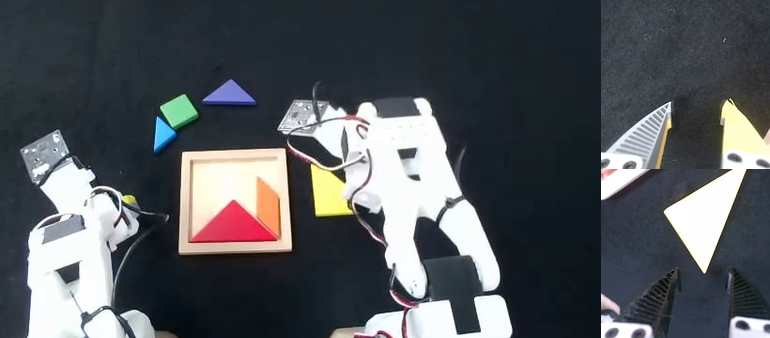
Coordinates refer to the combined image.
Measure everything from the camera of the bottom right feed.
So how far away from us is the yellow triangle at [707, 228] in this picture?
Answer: 5.5 in from the camera.
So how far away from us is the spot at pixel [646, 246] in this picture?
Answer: 6.3 in from the camera.
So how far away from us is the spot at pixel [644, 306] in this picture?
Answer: 3.6 in from the camera.
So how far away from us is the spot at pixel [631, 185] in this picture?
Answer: 5.2 in from the camera.
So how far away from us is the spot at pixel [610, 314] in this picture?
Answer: 8.5 in from the camera.
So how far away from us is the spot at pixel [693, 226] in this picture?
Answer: 5.5 in from the camera.
